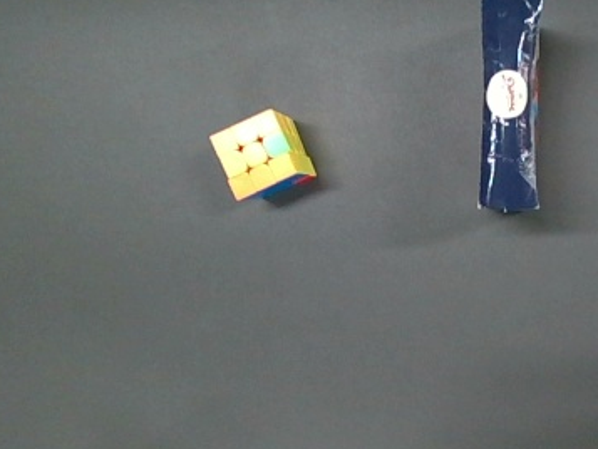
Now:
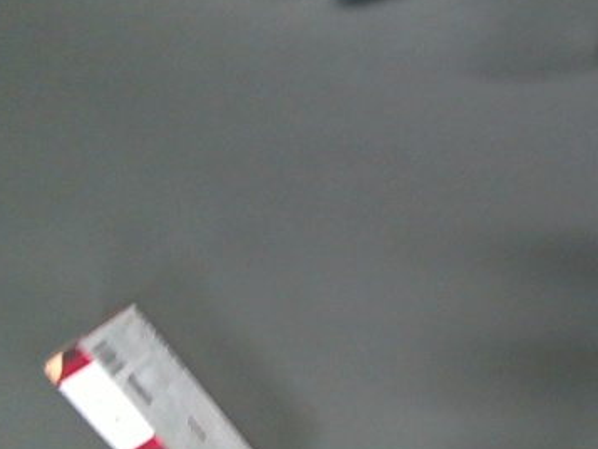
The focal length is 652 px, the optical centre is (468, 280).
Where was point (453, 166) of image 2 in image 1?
[382, 323]
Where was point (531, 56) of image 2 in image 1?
[431, 223]
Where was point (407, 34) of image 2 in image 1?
[327, 222]
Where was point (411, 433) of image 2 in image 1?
out of view
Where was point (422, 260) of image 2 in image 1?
[370, 408]
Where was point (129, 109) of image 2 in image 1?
[104, 319]
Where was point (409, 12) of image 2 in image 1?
[325, 205]
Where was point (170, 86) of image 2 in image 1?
[136, 295]
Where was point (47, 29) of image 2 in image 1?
[34, 266]
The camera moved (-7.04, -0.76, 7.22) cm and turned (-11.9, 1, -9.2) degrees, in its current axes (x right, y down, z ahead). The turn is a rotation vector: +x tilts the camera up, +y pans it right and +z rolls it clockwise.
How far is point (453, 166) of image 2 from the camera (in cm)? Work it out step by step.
Same point in image 1: (382, 323)
Lens distortion: small
Corrected for the turn = (382, 323) rotated by (11.9, -1, 9.2) degrees = (375, 172)
Shift in x = 375 - 453 = -78 px
Pixels from centre = 375 - 468 = -93 px
Depth = (focal length × move right - pixels from centre × move ahead) / shift = (652 × (-7.04) - (-93) × 7.22) / (-78) = (-4590.08 - (-671.46)) / (-78) = -3918.62 / (-78) = 50.2 cm
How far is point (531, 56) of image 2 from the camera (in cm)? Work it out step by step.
Same point in image 1: (431, 223)
Lens distortion: small
Corrected for the turn = (431, 223) rotated by (11.9, -1, 9.2) degrees = (439, 76)
Shift in x = 439 - 531 = -92 px
Pixels from centre = 439 - 468 = -29 px
Depth = (focal length × move right - pixels from centre × move ahead) / shift = (652 × (-7.04) - (-29) × 7.22) / (-92) = (-4590.08 - (-209.38)) / (-92) = -4380.7 / (-92) = 47.6 cm
